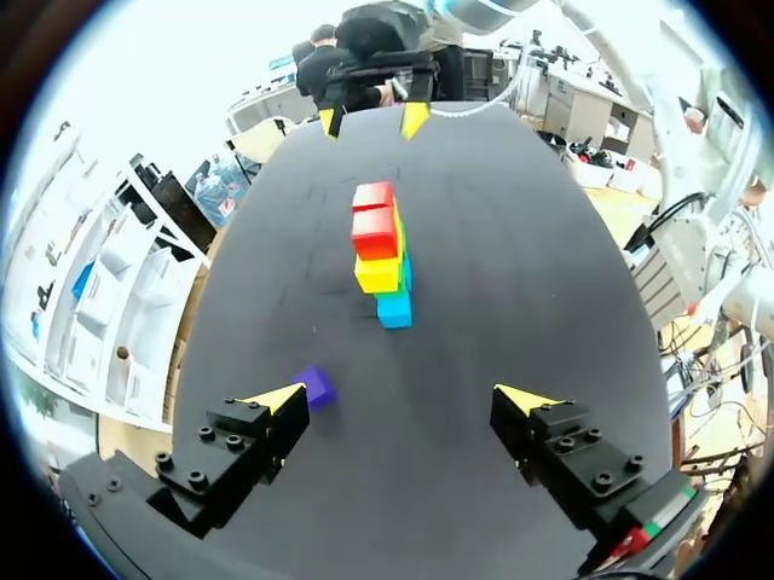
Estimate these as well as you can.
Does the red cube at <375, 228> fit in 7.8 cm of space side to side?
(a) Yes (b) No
(a) Yes
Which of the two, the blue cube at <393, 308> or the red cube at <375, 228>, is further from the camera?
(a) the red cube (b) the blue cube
(b) the blue cube
